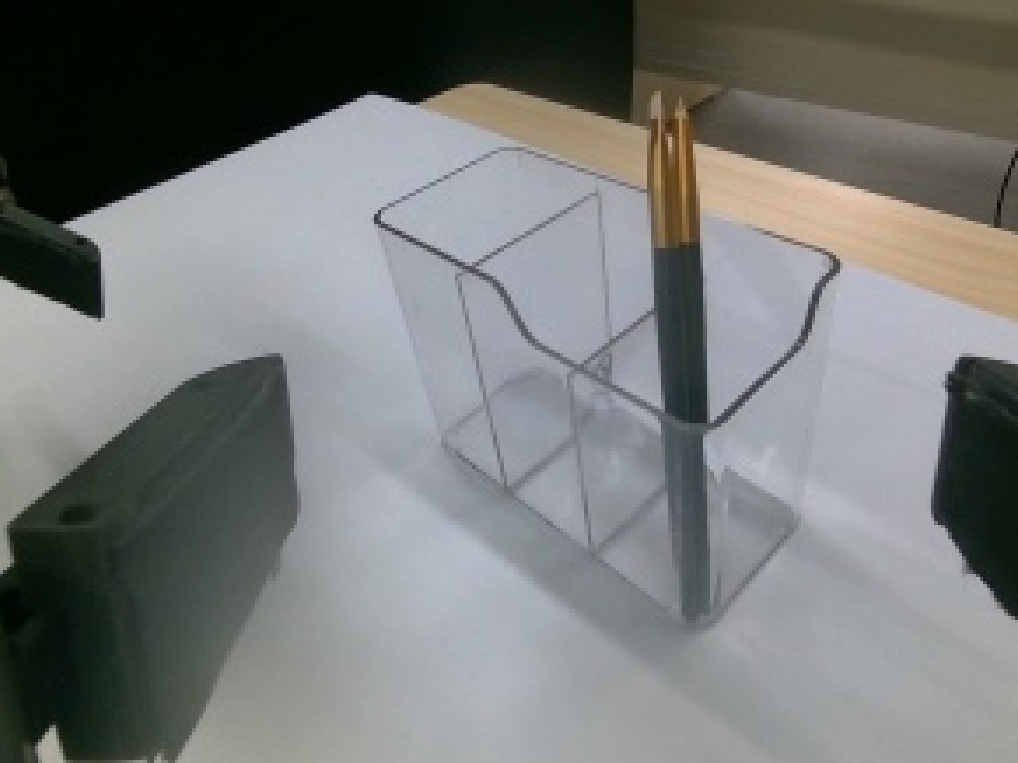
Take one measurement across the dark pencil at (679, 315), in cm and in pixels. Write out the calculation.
Actual size ~ 14.0 cm
Opposite edges: (669, 123), (696, 616)
Size in pixels = sqrt((696 - 669)**2 + (616 - 123)**2) = 494 px
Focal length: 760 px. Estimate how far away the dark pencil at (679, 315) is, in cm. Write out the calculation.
Distance from the camera = focal length * actual size / size in pixels = 760 * 14.0 / 494 = 21.5 cm
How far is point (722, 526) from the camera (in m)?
0.200
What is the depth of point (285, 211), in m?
0.467
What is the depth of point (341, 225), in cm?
44.5
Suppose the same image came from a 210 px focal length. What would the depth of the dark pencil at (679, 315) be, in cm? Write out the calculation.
Distance from the camera = focal length * actual size / size in pixels = 210 * 14.0 / 494 = 6.0 cm
